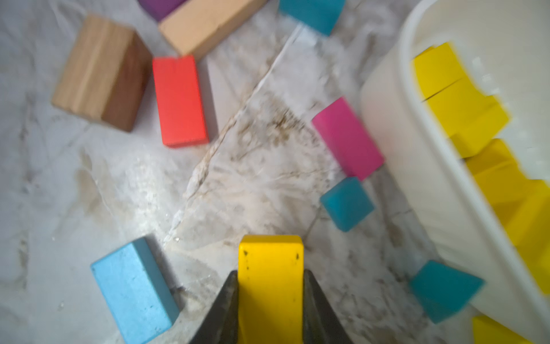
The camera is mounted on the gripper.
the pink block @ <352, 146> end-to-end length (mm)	59
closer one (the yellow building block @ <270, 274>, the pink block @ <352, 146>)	yellow building block
